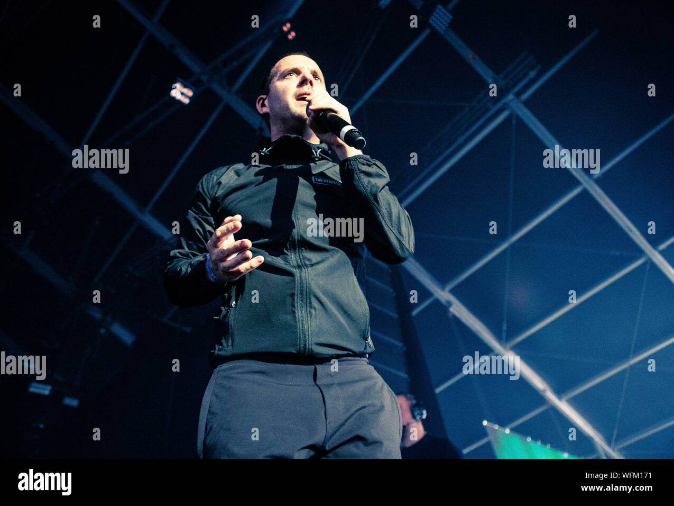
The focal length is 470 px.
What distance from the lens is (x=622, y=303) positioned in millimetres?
4828

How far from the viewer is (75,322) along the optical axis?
164 inches

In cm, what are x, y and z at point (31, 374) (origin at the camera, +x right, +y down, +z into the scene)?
(-250, 99, 388)

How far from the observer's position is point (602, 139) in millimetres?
4271

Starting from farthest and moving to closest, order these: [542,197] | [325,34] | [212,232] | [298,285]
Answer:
[542,197] > [325,34] > [212,232] > [298,285]

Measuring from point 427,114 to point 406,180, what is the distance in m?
0.63

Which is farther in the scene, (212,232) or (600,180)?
(600,180)

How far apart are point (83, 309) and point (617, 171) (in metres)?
4.96

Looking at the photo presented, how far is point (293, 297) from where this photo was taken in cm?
133

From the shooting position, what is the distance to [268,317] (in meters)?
1.31

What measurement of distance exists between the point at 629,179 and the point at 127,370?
4.72 meters

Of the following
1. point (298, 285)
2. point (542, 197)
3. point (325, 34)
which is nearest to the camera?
point (298, 285)

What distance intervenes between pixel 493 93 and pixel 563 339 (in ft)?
8.65

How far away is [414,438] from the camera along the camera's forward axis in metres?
3.55

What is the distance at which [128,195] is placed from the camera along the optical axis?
4235mm

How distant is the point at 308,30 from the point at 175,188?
1739 millimetres

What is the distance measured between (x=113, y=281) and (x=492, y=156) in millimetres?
3668

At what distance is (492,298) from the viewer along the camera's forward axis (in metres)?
5.01

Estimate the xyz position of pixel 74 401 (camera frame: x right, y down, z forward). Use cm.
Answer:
(-216, 122, 391)

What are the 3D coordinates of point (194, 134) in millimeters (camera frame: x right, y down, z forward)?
(-1220, -1010, 4054)

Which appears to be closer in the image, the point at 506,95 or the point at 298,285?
the point at 298,285

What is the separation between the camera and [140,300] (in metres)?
4.33
